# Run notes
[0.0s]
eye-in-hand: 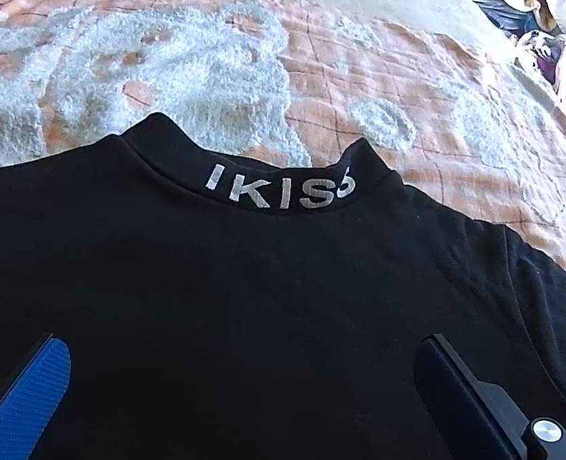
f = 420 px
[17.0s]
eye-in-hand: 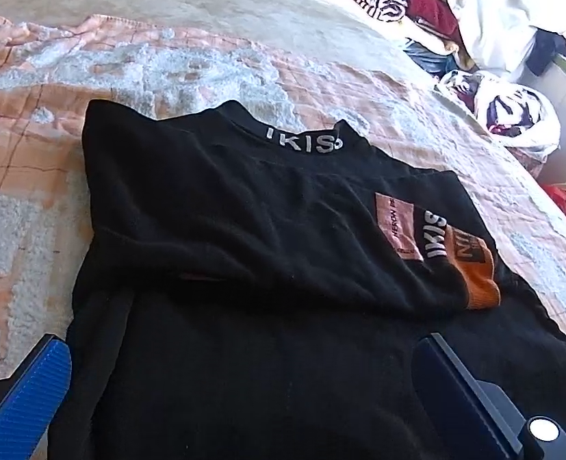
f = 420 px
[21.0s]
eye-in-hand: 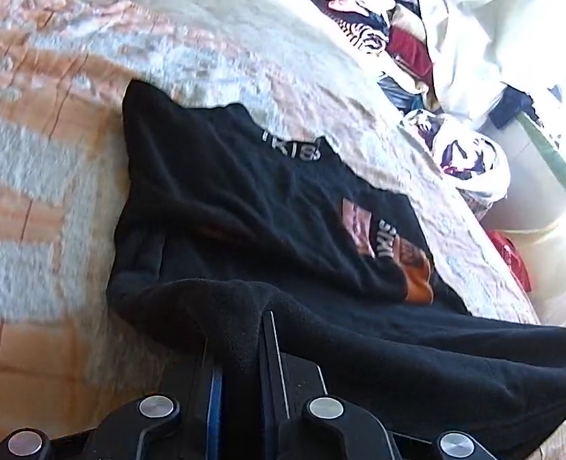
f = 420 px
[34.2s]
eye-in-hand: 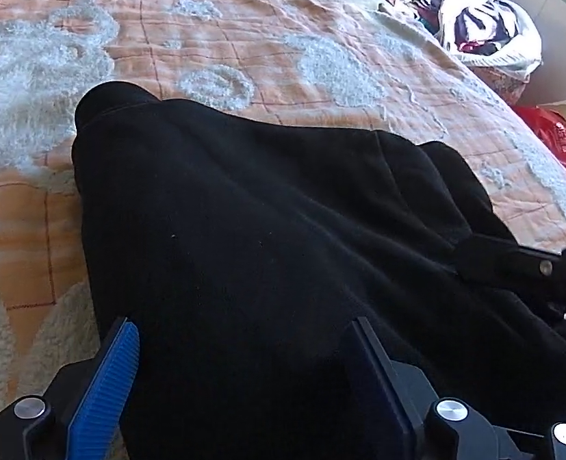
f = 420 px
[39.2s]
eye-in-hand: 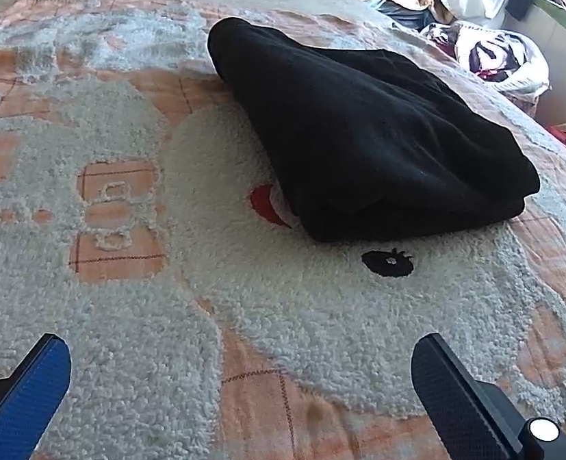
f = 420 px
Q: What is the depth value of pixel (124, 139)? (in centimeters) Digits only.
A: 27
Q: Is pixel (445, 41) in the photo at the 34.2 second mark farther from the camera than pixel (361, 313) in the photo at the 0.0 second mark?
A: Yep.
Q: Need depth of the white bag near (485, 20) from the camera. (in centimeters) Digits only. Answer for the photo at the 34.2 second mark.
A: 120
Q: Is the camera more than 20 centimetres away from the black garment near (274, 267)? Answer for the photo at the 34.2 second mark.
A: Nope.
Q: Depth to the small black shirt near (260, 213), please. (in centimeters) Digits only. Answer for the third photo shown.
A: 35
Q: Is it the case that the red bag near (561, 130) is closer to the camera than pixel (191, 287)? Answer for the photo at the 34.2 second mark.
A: Nope.
